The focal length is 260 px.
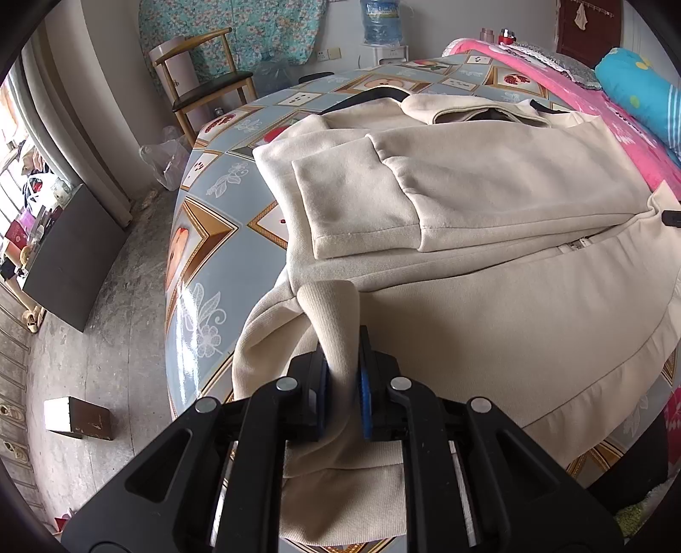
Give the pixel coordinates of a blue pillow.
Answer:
(639, 85)

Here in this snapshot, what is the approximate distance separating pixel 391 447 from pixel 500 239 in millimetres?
131

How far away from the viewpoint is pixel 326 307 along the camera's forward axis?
9.7 cm

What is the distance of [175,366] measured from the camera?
0.15m

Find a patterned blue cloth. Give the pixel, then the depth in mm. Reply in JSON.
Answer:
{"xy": [204, 238], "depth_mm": 202}

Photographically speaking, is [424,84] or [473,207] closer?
[473,207]

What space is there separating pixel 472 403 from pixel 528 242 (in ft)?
0.40

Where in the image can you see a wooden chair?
(204,81)

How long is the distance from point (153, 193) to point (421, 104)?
4.972ft

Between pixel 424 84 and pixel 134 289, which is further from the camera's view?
pixel 134 289

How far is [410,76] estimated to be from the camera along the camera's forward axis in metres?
0.39

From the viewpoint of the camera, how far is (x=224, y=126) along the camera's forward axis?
0.35 meters

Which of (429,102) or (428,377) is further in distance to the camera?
(429,102)

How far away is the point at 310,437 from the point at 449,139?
0.25 m

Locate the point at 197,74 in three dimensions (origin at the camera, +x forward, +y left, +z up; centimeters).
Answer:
(116.7, 96.9, 131.2)

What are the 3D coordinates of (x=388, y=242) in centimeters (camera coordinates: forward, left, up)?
(14.7, -2.6, 1.6)

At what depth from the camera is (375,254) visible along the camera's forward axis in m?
0.15

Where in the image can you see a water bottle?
(380, 21)

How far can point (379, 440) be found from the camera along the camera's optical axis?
0.210 feet

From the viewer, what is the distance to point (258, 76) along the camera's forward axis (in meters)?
1.24

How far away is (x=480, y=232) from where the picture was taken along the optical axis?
0.14m

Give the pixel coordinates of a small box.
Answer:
[76, 418]

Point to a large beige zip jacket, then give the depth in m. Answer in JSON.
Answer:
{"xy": [489, 238], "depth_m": 0.140}
